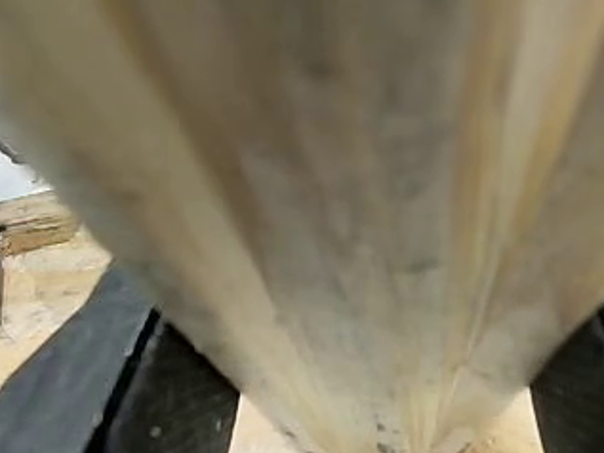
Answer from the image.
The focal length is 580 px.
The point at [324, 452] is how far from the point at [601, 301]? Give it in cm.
It's about 5.1 centimetres.
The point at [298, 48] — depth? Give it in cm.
The depth is 4.3 centimetres.
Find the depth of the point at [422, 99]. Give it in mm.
Maybe 45 millimetres.
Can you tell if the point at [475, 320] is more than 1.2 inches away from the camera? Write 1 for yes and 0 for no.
1
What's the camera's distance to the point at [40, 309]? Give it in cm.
It's 21.2 centimetres away.
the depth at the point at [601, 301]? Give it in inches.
Around 2.4 inches.
